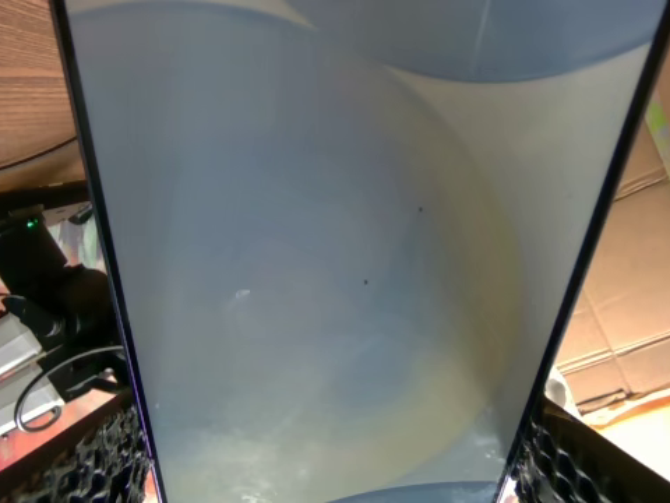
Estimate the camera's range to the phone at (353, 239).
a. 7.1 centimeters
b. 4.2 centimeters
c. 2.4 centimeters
a.
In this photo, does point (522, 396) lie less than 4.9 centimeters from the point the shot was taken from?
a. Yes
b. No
b.
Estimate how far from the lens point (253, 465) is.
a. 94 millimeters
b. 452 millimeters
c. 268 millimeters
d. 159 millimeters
a.
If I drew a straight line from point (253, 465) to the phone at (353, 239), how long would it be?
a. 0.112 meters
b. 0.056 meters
b.
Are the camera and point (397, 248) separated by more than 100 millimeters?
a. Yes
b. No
b.
